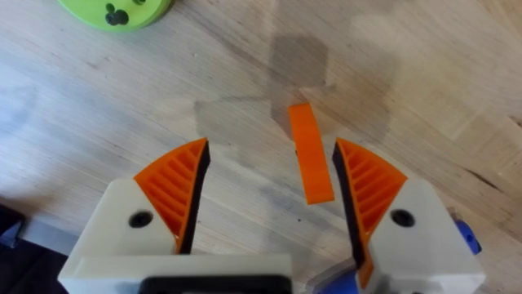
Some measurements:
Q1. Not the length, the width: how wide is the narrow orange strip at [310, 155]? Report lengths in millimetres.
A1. 20 mm

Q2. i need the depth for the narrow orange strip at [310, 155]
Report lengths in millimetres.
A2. 218 mm

